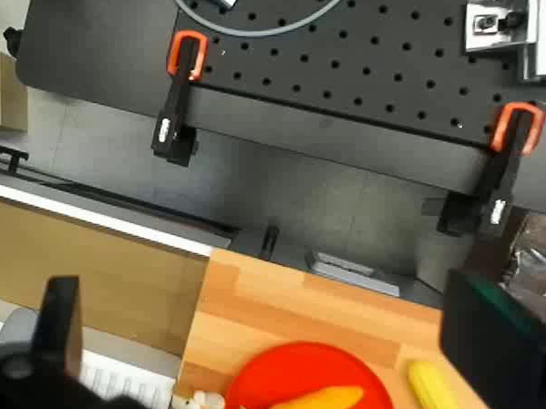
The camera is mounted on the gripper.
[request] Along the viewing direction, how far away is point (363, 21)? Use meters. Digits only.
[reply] 0.59
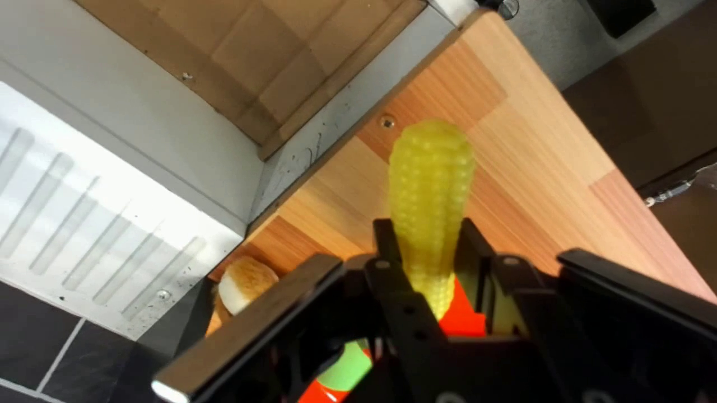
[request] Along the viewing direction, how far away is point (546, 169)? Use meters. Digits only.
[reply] 0.20
